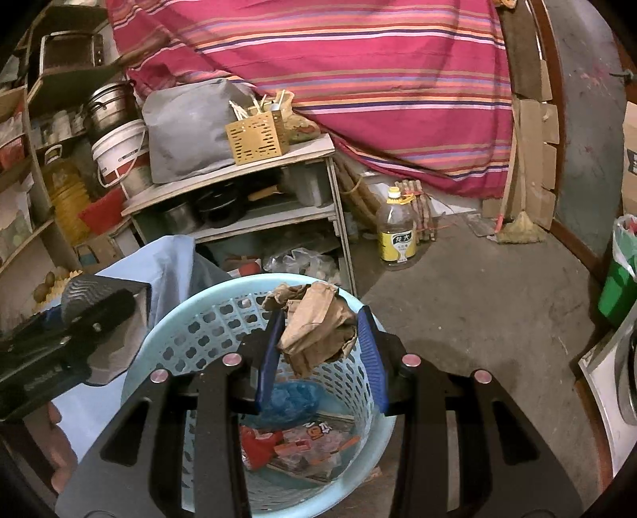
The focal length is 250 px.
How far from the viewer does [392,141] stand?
0.93 metres

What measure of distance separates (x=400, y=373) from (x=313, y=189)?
709 mm

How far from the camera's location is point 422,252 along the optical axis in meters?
1.07

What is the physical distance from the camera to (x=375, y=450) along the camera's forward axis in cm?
10.9

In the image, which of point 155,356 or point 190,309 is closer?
point 155,356

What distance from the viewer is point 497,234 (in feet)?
3.30

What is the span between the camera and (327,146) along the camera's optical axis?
65.0 cm

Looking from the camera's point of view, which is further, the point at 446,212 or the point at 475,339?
the point at 446,212

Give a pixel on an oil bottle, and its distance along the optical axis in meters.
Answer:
[398,231], 0.920 meters

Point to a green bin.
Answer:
[621, 275]

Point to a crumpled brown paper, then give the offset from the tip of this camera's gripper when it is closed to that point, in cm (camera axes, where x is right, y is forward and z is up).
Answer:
(319, 323), offset (-0.1, -2.5, 0.6)

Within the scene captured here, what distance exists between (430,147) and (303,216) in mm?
671

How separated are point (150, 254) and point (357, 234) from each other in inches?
36.16

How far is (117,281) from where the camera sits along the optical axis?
5.05 inches

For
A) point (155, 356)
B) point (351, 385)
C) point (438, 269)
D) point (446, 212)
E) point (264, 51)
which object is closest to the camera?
point (155, 356)

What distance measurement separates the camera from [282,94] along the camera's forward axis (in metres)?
0.75

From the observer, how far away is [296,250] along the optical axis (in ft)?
2.92

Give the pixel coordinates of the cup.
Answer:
[100,295]

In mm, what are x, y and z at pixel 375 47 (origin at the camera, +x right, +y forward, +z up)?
(228, 702, 821)

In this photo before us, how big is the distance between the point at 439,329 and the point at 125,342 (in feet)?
2.72

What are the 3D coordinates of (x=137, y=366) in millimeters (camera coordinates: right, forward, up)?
(-185, 182, -115)
